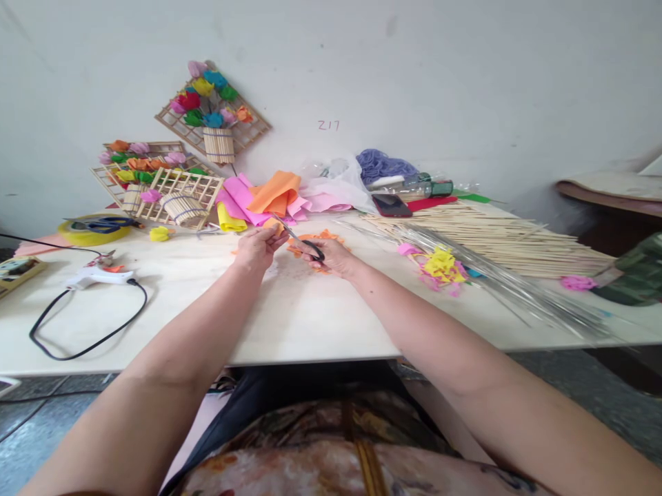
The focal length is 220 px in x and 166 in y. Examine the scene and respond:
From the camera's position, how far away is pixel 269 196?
1.748 feet

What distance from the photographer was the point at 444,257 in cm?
39.7

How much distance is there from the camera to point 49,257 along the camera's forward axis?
359 millimetres

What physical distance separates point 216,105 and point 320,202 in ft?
1.414

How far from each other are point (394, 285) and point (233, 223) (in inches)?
15.20

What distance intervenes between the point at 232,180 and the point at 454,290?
661 mm

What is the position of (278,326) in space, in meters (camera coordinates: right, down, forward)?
(-0.074, 0.144, 0.290)

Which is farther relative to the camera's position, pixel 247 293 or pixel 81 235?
pixel 81 235

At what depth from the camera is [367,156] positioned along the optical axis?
26.37 inches

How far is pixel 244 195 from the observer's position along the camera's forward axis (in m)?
0.580

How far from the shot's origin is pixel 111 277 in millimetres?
307

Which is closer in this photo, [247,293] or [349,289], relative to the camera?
[247,293]

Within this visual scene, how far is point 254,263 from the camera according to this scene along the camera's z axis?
0.321 m

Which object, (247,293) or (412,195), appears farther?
(412,195)

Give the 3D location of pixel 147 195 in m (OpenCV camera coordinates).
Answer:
(-0.447, -0.172, 0.454)

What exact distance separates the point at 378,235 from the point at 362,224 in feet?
0.204

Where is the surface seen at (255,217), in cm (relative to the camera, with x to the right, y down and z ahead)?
(-19.7, -10.3, 53.0)

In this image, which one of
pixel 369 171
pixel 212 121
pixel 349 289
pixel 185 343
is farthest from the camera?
pixel 369 171

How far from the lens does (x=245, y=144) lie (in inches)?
24.13

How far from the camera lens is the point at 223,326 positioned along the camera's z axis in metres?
0.239

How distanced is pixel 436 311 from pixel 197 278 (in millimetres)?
364

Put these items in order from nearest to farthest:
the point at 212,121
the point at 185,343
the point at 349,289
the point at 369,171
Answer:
the point at 185,343, the point at 349,289, the point at 212,121, the point at 369,171

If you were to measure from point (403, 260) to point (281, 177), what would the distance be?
1.489 feet
